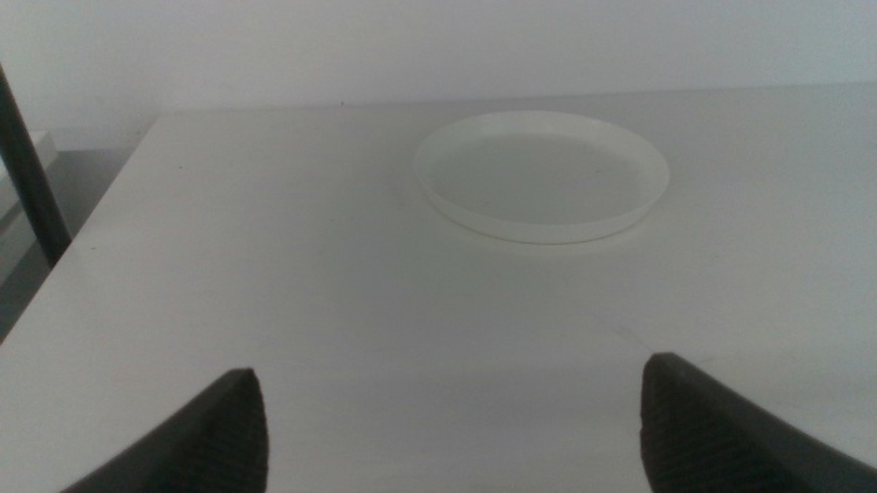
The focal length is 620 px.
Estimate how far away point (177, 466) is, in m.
0.08
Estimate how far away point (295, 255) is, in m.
0.40
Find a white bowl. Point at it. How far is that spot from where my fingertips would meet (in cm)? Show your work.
Where the fingertips would meet: pixel (464, 398), depth ≈ 11.9 cm
White bowl: pixel (543, 177), depth ≈ 47.7 cm
Forward = object depth − fingertip depth = 47.7 − 11.9 = 35.8 cm
Right of the fingertips ≈ 7.2 cm
Down from the fingertips ≈ -8.4 cm
Distance = √(forward² + right² + down²) = √(35.8² + 7.2² + (-8.4)²) = 37.5 cm
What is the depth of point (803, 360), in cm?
31.4
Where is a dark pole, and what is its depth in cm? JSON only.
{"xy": [17, 145], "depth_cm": 37.0}
